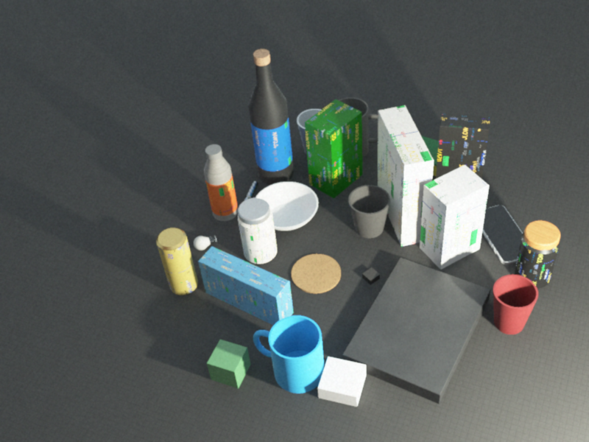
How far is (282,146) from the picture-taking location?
1559 millimetres

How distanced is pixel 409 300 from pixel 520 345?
201mm

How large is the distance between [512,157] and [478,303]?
0.427m

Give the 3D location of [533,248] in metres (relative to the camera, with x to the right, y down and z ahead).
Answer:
(0.408, 0.047, 1.321)

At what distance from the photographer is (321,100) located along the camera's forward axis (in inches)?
71.47

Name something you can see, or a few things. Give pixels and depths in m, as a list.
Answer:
- jar [538, 253]: 1.318 m
- bulb [203, 242]: 1.497 m

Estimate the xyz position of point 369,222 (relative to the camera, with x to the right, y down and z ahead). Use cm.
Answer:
(14.1, 0.2, 146.0)

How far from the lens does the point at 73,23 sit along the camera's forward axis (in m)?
2.135

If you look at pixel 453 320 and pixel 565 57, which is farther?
pixel 565 57

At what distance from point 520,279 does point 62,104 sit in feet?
3.838

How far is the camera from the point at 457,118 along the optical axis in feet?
4.829

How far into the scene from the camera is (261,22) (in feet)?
6.785

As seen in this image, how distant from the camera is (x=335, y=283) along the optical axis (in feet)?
4.680

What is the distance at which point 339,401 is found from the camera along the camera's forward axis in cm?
125.5

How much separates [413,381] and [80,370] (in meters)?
0.569

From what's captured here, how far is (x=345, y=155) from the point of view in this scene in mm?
1541

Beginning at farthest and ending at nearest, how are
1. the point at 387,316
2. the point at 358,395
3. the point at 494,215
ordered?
the point at 494,215 → the point at 387,316 → the point at 358,395

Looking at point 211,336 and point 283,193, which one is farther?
point 283,193
